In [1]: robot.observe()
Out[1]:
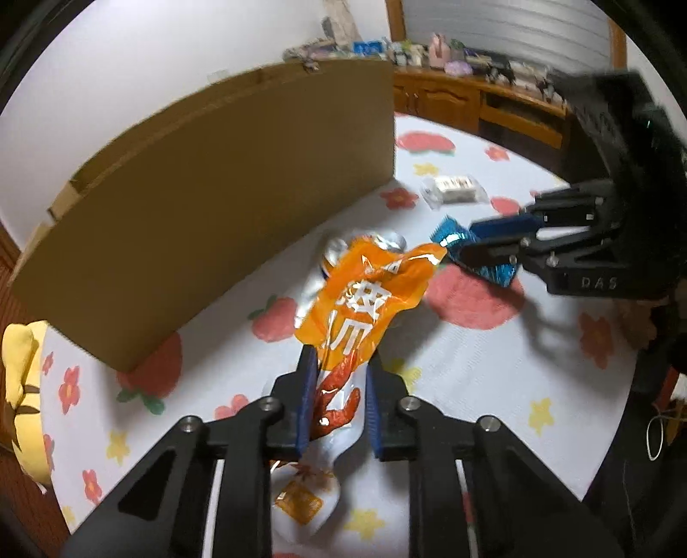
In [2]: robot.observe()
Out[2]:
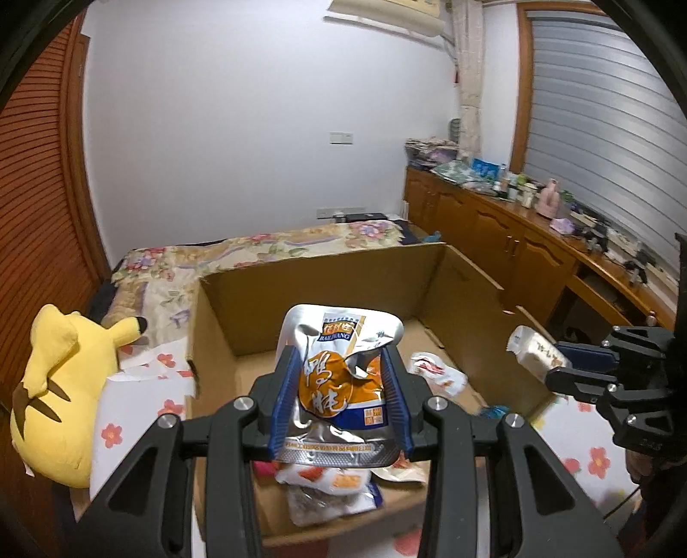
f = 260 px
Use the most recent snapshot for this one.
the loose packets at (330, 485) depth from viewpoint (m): 0.17
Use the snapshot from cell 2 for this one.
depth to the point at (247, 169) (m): 1.65
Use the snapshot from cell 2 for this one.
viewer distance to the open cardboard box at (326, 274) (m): 0.29
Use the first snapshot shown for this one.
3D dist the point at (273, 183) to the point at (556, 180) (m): 0.33
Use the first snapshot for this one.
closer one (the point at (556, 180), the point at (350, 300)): point at (350, 300)
